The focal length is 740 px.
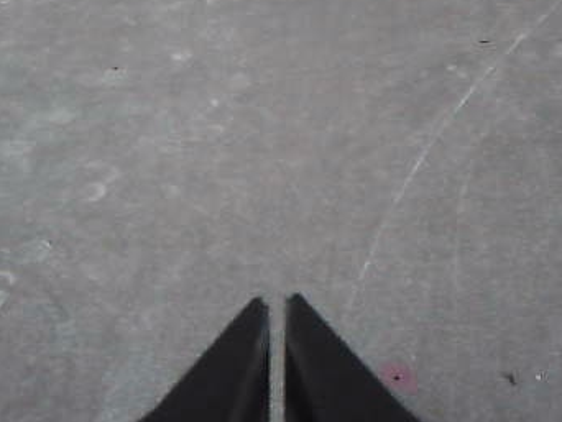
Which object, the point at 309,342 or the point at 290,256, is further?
the point at 290,256

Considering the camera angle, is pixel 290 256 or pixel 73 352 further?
pixel 290 256

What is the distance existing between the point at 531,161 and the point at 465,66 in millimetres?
96

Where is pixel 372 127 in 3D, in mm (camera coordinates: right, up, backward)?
(47, 43, -378)

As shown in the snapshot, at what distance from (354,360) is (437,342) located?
0.18 meters

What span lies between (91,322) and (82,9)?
305mm

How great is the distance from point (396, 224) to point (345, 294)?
4.7 centimetres

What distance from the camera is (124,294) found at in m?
0.29

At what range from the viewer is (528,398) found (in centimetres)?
24.9

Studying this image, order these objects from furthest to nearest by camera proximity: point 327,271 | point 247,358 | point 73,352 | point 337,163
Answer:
point 337,163 > point 327,271 > point 73,352 > point 247,358

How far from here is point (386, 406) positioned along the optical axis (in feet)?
0.29

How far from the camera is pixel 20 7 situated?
0.52m

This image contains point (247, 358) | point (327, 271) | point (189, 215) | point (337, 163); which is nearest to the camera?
point (247, 358)

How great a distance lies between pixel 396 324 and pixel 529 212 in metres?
0.09

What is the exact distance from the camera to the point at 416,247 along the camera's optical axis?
30.7 cm

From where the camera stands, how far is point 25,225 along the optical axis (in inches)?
13.00

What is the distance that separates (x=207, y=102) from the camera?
40.6 cm

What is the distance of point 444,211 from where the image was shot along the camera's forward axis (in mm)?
323

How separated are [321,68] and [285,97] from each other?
0.125ft

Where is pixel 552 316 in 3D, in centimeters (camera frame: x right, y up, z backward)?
(9.8, -3.8, -27.5)

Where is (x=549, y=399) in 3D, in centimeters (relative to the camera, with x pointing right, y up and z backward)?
(8.7, -6.1, -24.8)

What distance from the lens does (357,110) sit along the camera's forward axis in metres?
0.39

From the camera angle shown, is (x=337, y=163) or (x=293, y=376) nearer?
(x=293, y=376)
